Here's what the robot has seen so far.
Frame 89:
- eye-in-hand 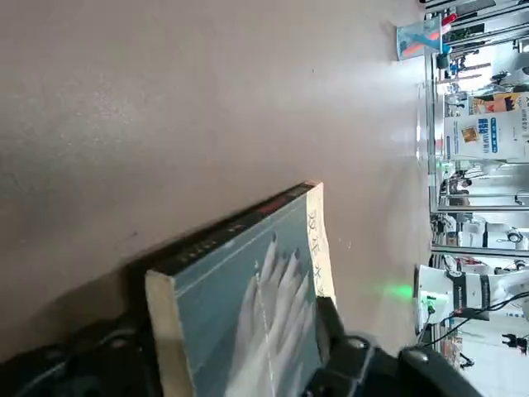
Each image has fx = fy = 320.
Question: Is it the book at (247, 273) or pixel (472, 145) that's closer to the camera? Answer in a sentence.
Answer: Of the book at (247, 273) and pixel (472, 145), the shallower in depth is the book at (247, 273).

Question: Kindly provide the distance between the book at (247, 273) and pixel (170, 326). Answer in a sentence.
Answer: Measured point to point, the book at (247, 273) and pixel (170, 326) are 5.4 cm apart.

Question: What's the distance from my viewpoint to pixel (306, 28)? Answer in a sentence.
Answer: The range from the camera to pixel (306, 28) is 30.5 cm.

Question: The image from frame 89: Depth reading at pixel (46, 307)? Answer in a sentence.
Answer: The picture puts pixel (46, 307) at a depth of 10.9 cm.

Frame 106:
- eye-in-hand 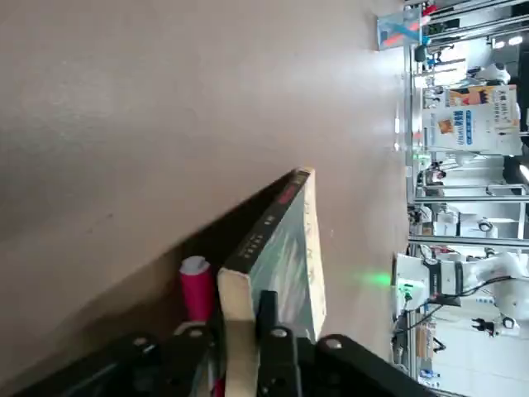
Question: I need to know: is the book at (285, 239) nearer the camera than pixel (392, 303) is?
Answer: Yes

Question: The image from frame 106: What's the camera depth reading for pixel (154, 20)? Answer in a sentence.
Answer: Pixel (154, 20) appears at a camera distance of 15.2 cm.

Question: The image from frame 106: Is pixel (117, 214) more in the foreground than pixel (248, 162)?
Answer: Yes

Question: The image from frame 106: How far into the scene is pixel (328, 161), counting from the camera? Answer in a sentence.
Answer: The estimated depth of pixel (328, 161) from the camera is 41.2 cm.

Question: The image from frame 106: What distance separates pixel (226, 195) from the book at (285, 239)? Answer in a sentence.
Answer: In the real scene, pixel (226, 195) and the book at (285, 239) are separated by 4.8 cm, point to point.

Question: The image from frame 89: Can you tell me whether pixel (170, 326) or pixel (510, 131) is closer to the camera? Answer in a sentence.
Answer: Of pixel (510, 131) and pixel (170, 326), the one nearer the lens is pixel (170, 326).

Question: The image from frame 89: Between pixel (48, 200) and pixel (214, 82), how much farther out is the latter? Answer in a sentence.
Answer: Subtracting the depth of pixel (48, 200) from that of pixel (214, 82) gives 7.7 cm.

